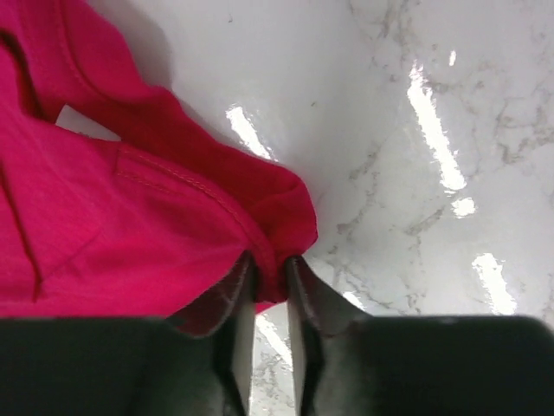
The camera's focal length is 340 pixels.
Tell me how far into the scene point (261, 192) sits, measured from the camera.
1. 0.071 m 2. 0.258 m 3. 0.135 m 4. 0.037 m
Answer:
3.
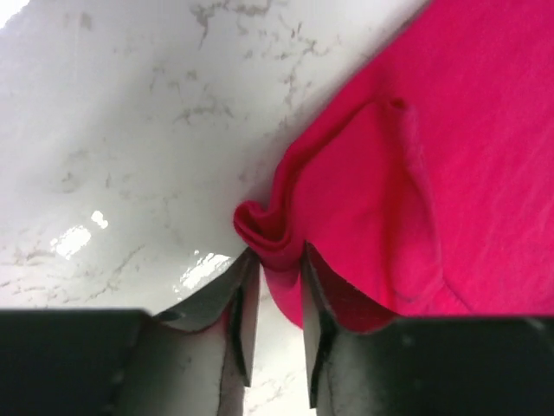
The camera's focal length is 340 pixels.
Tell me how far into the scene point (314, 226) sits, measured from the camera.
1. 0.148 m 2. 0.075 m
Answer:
1.
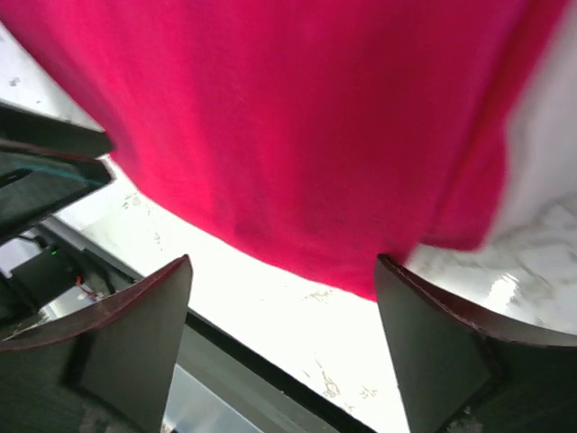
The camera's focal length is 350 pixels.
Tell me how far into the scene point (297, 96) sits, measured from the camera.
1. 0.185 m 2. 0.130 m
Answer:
2.
